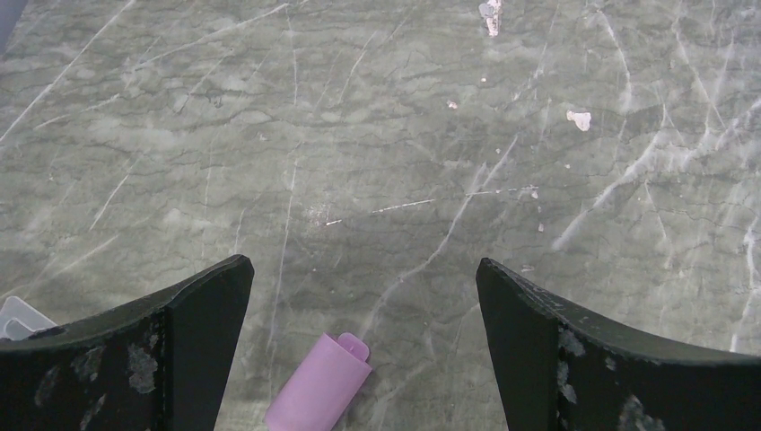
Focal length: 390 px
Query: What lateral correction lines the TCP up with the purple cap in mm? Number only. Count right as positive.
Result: -19
